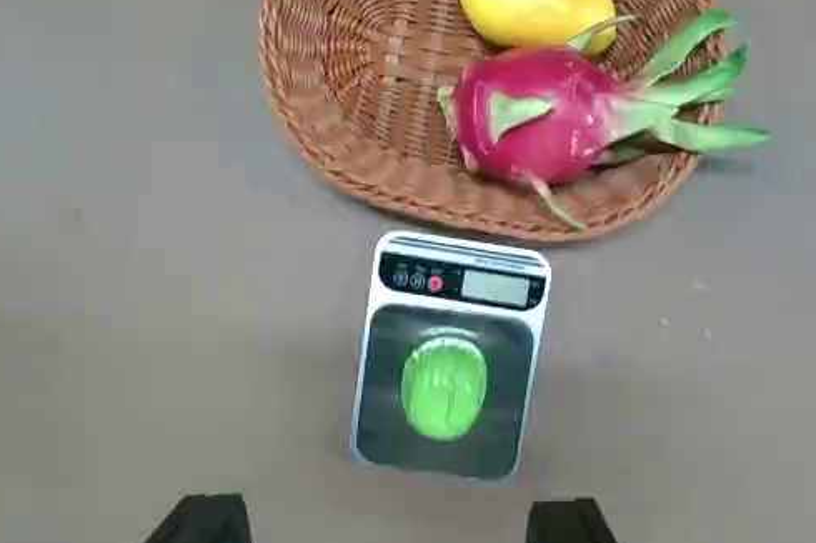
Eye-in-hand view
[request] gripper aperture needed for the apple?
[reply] 6.4 centimeters
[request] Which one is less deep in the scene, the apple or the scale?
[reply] the apple
